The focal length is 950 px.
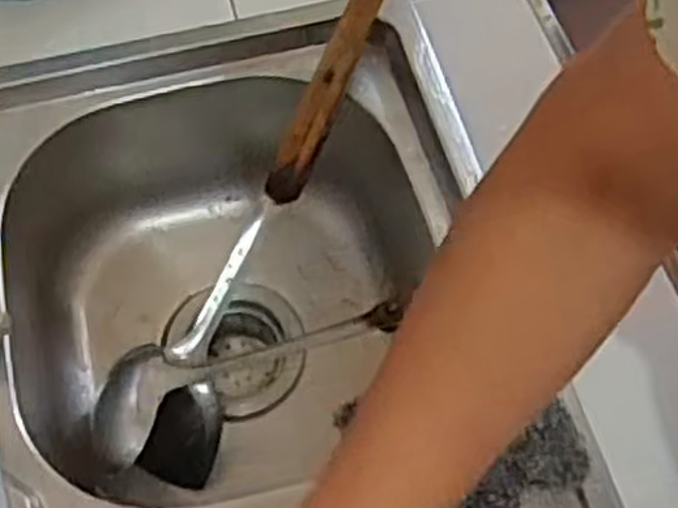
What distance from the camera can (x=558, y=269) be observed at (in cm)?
40.0

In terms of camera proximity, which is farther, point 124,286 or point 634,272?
point 124,286

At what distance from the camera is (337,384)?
28.79 inches

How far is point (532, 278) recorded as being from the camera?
40.0cm

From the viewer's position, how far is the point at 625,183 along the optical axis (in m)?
0.391

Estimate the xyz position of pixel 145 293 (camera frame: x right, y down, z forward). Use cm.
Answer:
(-15.8, 3.2, 77.5)

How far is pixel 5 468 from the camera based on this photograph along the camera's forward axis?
552 mm

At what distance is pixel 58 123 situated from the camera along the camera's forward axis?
0.671 m

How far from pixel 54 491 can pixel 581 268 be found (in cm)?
33.0

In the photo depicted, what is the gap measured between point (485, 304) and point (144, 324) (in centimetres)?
43.2

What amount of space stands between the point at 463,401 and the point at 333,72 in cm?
32.5

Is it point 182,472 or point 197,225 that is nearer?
point 182,472

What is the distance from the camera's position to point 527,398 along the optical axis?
16.28 inches

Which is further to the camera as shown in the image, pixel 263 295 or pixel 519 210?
pixel 263 295

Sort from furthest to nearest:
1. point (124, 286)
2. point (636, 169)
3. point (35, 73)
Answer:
point (124, 286) > point (35, 73) > point (636, 169)

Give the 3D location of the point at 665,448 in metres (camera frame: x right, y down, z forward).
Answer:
(0.190, 0.113, 0.586)

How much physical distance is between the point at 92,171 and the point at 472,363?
0.447 metres

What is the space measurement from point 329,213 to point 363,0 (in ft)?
0.586

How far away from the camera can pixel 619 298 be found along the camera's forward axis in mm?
416

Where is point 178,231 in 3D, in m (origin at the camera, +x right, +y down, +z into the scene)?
(-0.133, -0.019, 0.781)

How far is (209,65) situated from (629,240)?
371 millimetres

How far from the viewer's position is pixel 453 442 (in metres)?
0.414

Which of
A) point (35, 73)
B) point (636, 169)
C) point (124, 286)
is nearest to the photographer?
point (636, 169)
